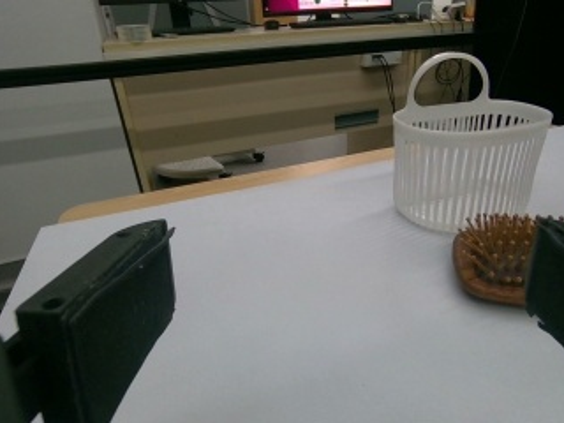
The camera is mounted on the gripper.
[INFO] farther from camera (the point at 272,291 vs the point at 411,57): The point at 411,57.
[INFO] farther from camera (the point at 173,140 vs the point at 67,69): The point at 173,140.
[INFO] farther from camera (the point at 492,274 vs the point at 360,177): The point at 360,177.
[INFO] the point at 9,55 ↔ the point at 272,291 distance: 132.1 cm.
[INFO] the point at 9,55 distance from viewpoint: 118.5 cm.
